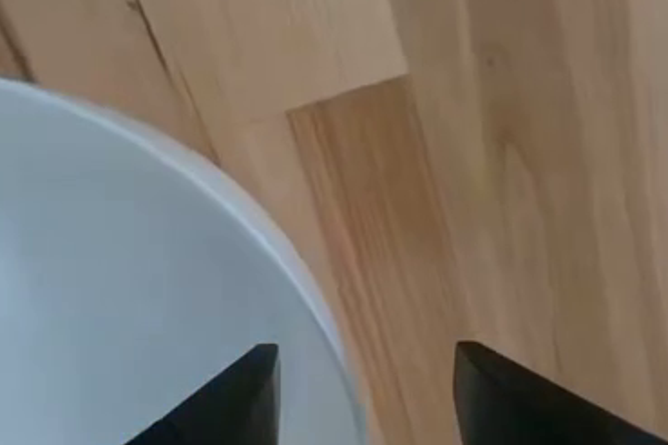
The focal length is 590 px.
Q1. I'm trying to aim at the white bowl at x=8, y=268 — tell me the sideways and up/down shift. Report lengths in mm.
A1. Left: 94 millimetres, up: 0 millimetres

Q2. In this picture, how far from the camera is the white bowl? Report lengths in mm.
A2. 157 millimetres

